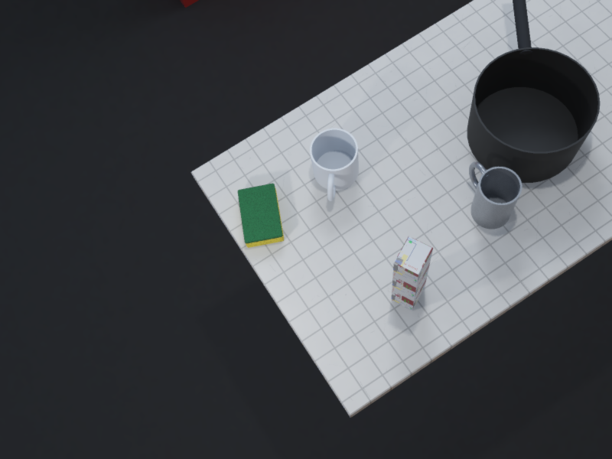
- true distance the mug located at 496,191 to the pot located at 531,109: 18 centimetres
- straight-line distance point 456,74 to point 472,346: 96 centimetres
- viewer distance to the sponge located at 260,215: 121 centimetres
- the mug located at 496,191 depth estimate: 120 centimetres
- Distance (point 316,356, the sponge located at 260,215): 26 centimetres
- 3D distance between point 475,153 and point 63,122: 165 centimetres
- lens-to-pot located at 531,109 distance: 126 centimetres
